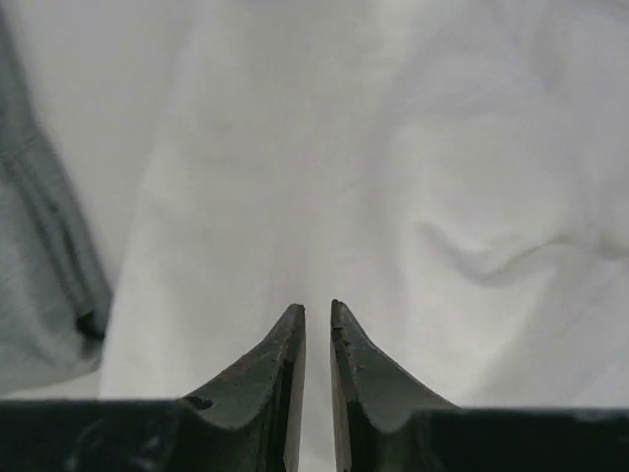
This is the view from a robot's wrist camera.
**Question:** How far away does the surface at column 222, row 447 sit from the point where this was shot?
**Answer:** 0.040 m

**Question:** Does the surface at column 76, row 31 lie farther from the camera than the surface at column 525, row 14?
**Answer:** Yes

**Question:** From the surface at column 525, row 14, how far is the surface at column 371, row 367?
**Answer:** 0.172 m

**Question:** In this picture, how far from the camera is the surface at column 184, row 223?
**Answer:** 0.249 m

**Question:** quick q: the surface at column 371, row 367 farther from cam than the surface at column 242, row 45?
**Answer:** No

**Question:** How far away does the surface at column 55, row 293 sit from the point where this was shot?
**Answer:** 0.262 m

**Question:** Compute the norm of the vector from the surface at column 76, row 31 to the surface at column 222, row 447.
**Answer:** 0.259 m

